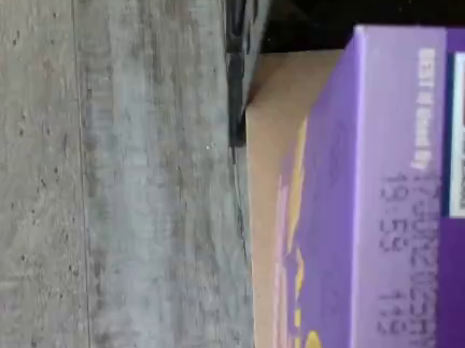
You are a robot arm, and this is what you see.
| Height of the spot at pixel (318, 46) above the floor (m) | 0.077 |
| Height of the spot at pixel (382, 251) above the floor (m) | 0.266 |
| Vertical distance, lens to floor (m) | 0.370 |
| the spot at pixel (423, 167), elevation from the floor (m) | 0.269 |
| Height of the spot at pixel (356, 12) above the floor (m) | 0.130 |
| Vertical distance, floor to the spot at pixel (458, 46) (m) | 0.271 |
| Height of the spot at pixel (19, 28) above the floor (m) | 0.000 |
